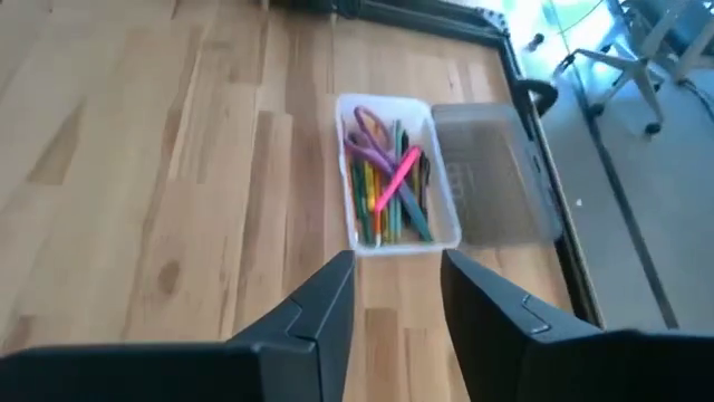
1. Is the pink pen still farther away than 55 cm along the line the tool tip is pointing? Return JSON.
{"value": false}
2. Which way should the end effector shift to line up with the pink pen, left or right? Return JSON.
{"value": "right"}
